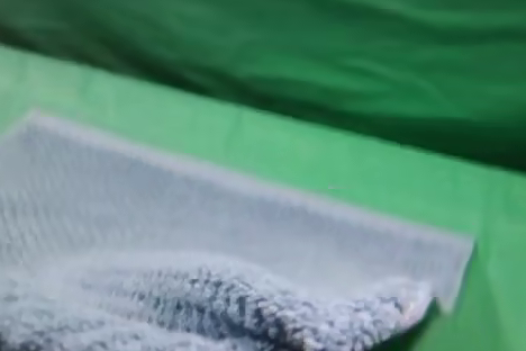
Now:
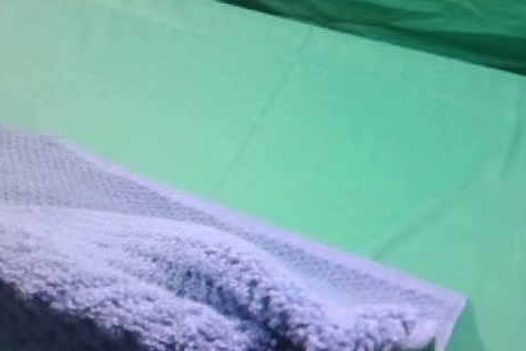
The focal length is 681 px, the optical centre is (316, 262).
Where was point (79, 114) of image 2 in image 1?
out of view
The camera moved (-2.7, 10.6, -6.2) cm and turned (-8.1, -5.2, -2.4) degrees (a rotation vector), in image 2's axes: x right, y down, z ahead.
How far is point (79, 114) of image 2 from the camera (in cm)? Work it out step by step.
Same point in image 1: out of view, so can't triangulate
Estimated depth ≈ 64.2 cm
